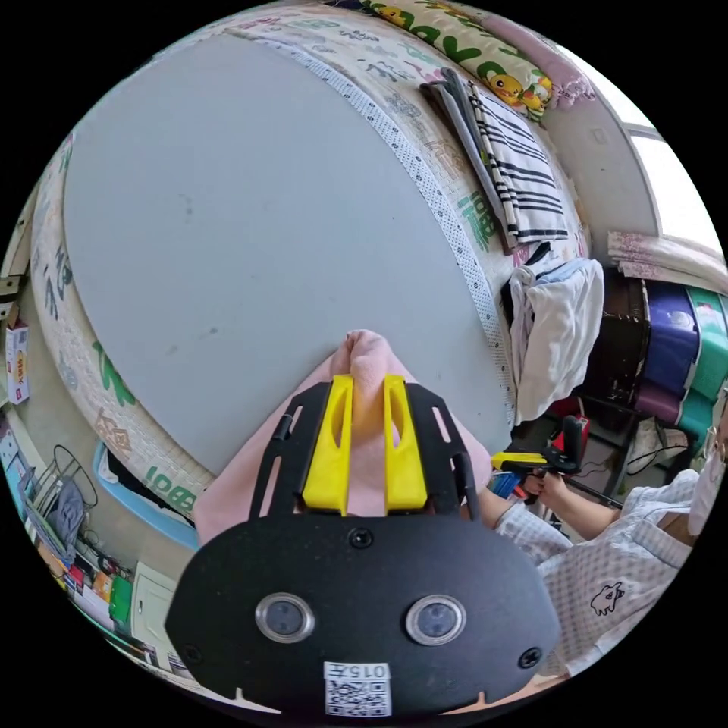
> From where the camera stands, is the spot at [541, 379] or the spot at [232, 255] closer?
the spot at [232, 255]
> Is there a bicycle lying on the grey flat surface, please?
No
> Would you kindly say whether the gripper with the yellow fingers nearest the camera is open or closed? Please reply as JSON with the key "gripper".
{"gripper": "open"}
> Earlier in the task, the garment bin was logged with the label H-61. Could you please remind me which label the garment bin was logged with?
H-61
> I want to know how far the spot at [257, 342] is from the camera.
20.5 cm
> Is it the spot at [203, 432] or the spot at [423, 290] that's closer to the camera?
the spot at [203, 432]
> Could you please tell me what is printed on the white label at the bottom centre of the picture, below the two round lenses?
A QR code
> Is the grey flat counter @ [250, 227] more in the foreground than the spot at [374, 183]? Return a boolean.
true
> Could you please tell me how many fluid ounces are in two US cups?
16 fluid ounces
